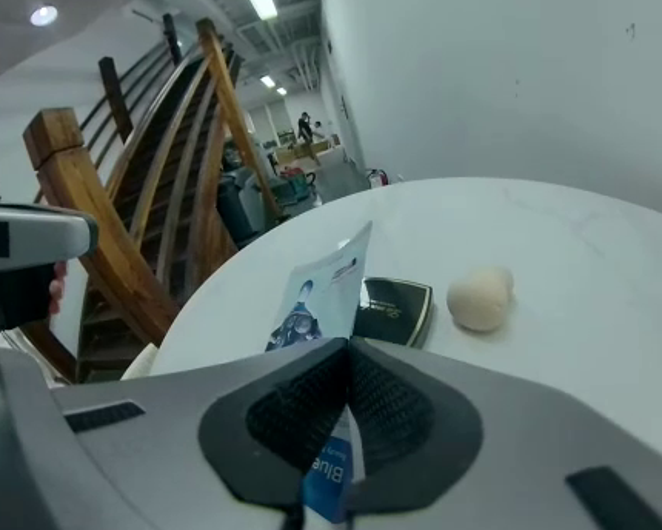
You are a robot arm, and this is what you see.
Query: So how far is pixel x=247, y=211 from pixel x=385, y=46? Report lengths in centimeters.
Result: 171.3 centimeters
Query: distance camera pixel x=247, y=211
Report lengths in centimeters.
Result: 204.9 centimeters
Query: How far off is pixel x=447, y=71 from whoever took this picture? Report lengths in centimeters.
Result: 48.2 centimeters
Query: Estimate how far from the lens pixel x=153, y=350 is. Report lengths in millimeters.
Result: 357 millimeters
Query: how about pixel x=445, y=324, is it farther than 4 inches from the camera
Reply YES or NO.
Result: YES
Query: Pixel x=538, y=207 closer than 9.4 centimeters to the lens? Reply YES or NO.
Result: NO
